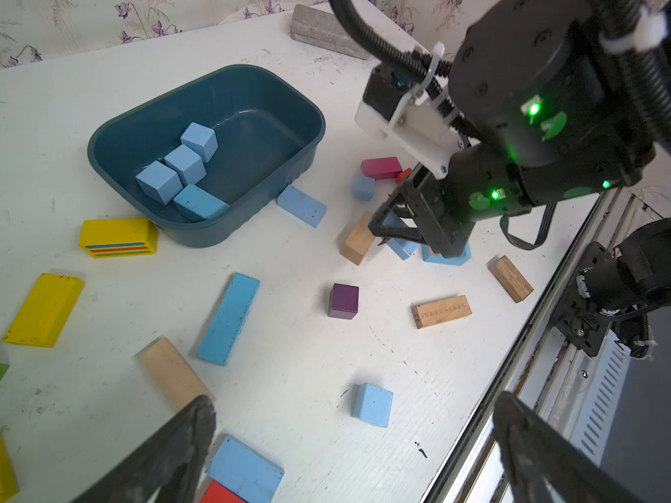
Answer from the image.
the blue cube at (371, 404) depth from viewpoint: 10.8in
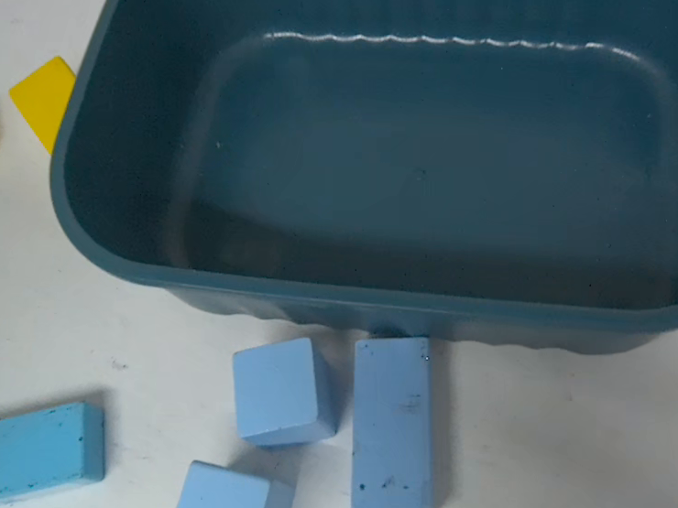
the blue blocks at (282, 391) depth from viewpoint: 8.7in
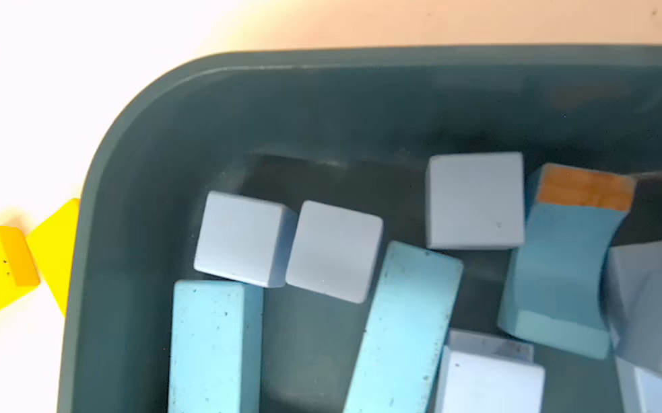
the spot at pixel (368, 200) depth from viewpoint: 7.6in
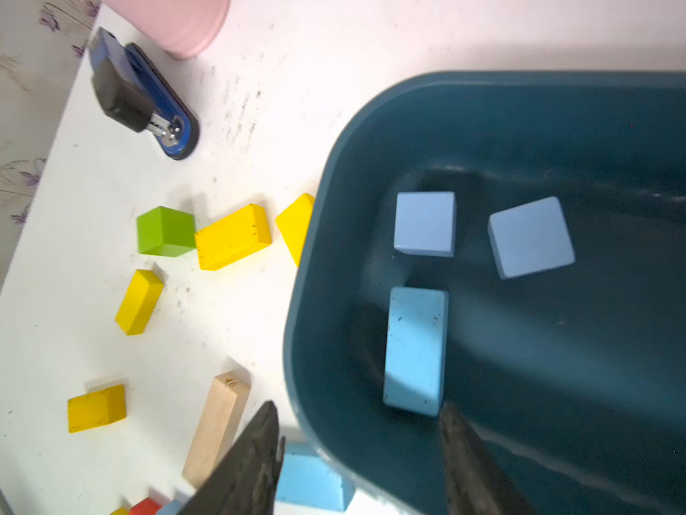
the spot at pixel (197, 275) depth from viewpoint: 10.2in
